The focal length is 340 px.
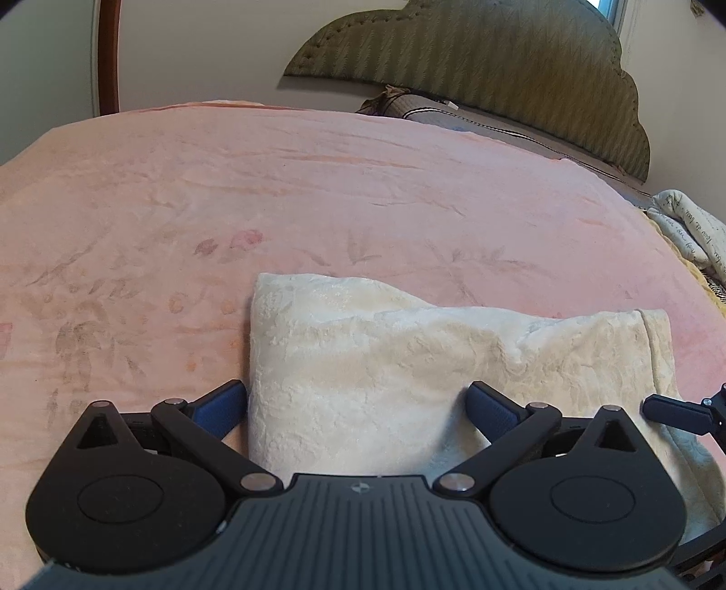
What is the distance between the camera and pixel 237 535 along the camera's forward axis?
0.152ft

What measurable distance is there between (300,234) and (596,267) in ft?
1.09

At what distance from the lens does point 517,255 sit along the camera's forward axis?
1.002ft

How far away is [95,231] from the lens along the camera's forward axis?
0.21m

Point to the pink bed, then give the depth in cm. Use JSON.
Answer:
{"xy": [318, 182], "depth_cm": 32.3}

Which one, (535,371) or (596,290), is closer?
(535,371)

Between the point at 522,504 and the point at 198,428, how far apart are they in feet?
0.26

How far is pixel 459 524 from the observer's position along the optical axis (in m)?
0.05

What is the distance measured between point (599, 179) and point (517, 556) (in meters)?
0.94

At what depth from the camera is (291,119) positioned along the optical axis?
1.502 ft

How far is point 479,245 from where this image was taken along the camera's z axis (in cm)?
30.1

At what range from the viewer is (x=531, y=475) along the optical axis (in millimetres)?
61

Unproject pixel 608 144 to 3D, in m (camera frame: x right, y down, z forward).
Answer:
(1.362, -0.930, 1.379)

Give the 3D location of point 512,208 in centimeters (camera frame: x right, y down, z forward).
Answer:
(18.4, -12.8, 38.5)

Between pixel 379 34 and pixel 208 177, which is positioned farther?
pixel 379 34

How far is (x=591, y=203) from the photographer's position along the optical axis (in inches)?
20.18

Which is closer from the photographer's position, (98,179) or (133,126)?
(98,179)

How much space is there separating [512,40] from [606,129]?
2.524 feet
